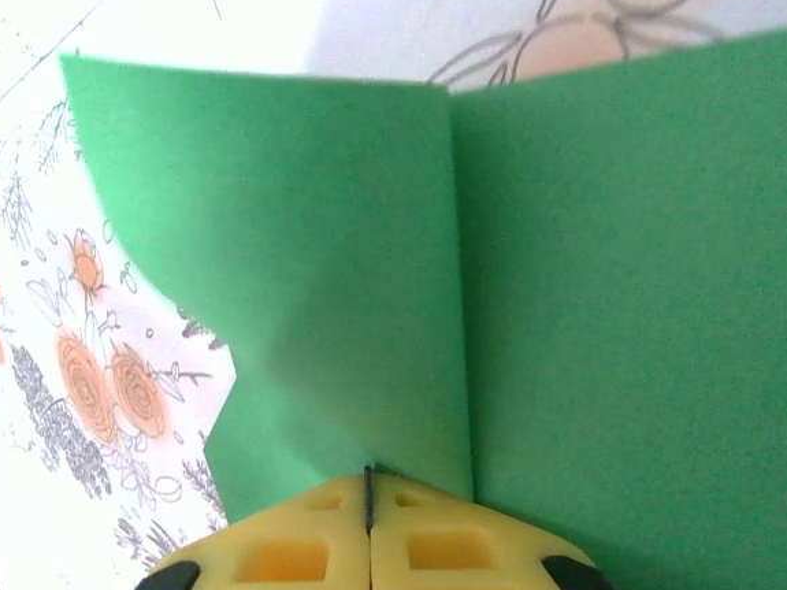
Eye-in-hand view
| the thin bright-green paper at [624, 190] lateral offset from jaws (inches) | right by 1.0 |
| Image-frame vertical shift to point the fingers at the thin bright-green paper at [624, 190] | up |
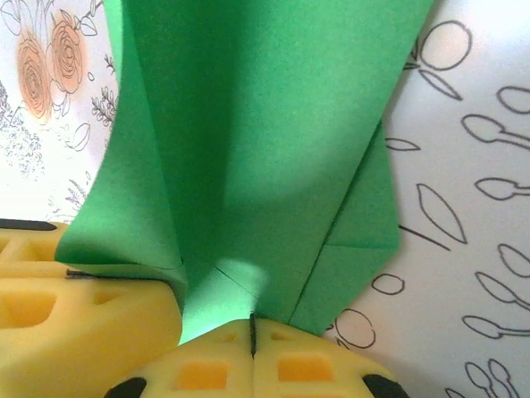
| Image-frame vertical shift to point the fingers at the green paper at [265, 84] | up |
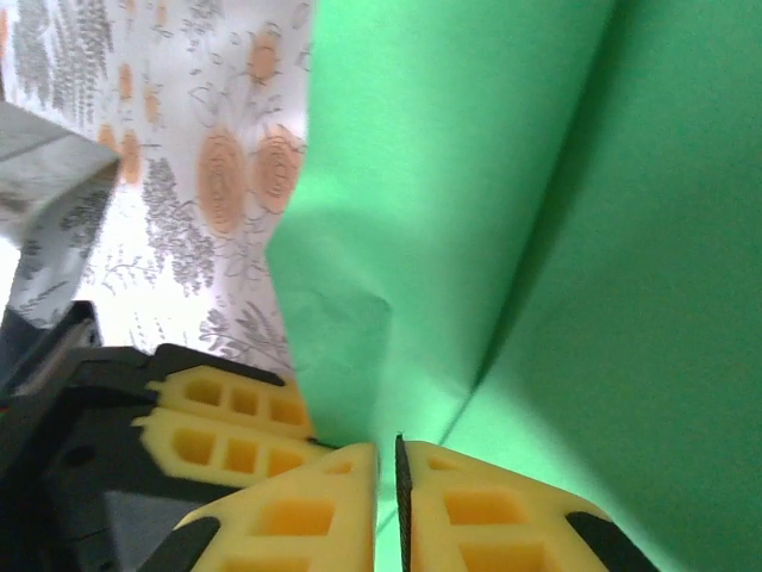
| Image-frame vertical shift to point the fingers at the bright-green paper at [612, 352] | up |
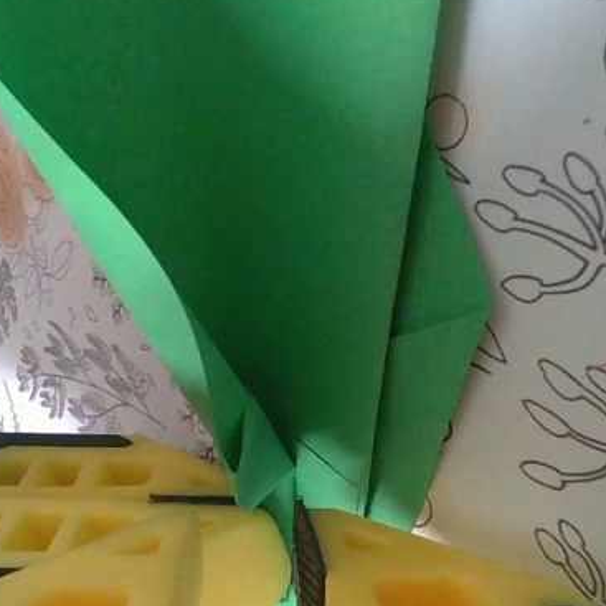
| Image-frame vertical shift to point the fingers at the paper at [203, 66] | up |
